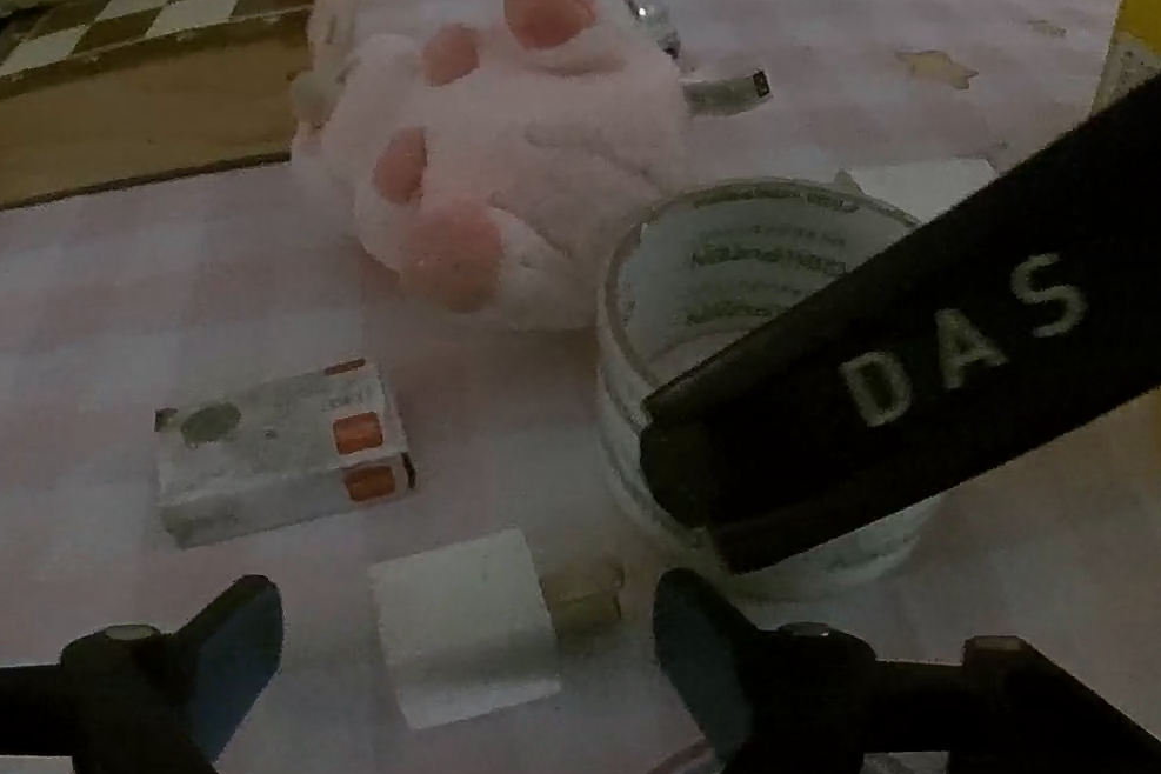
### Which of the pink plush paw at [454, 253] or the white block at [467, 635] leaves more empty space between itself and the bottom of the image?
the pink plush paw

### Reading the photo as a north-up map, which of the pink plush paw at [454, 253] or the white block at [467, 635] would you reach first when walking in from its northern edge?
the pink plush paw

